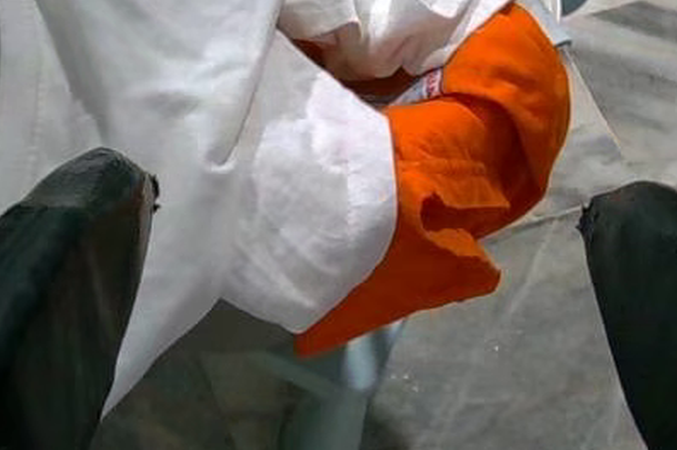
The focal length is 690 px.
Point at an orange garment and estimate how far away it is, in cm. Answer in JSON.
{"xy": [483, 159], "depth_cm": 29.6}
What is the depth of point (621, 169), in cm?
104.8
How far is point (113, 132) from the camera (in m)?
0.25
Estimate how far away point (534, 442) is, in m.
0.81
